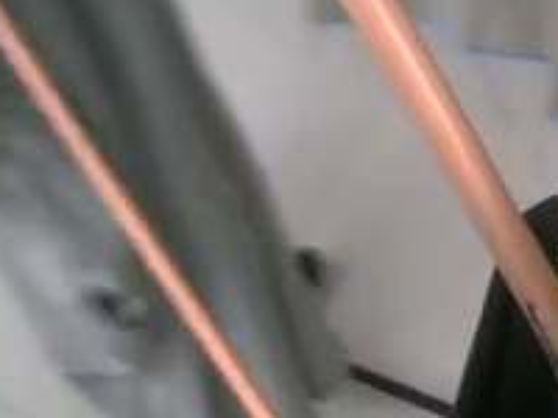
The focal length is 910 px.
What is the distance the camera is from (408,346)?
1179mm

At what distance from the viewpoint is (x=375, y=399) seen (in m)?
1.15

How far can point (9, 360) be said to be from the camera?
124.9cm

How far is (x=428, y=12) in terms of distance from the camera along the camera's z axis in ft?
4.88

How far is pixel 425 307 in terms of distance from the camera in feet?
3.96

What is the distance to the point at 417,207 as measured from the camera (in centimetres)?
130.1

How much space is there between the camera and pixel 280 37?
59.83 inches

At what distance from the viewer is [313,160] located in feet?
4.50
